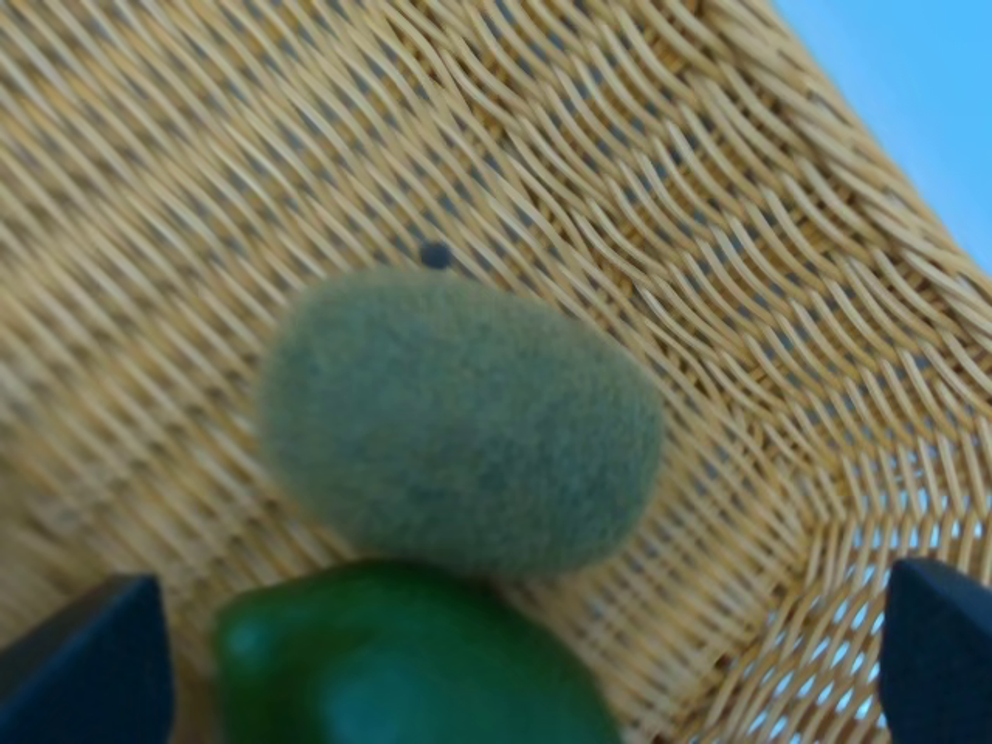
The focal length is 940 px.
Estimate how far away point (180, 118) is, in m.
0.189
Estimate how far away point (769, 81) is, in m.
0.179
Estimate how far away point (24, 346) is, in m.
0.177
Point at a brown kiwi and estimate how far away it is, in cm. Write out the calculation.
Location: (467, 420)
Endpoints: (265, 364), (653, 490)
Span in pixels = √((653 − 265)² + (490 − 364)²) = 408 px
Real span ≈ 7.2 cm
Distance from the camera = focal length × real span / span in pixels = 940 × 7.2 / 408 = 16.6 cm
